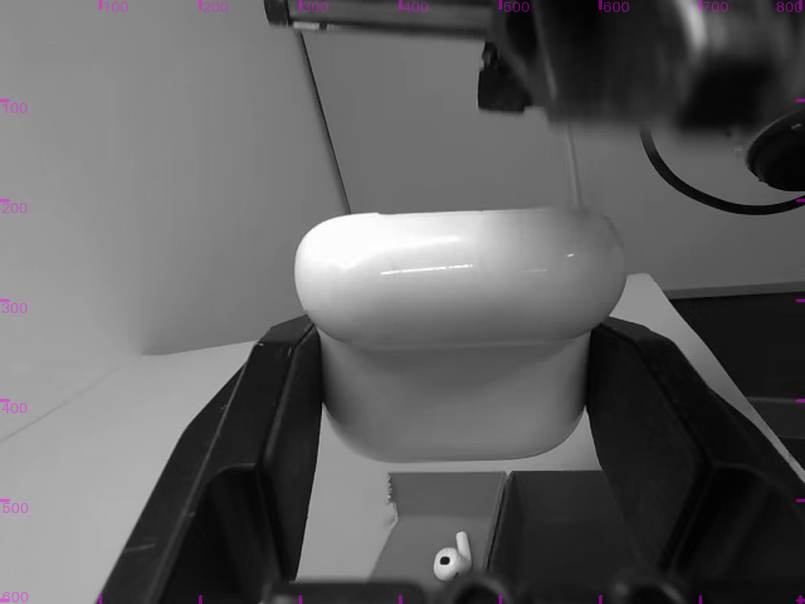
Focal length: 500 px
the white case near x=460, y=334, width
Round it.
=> Around 4 cm
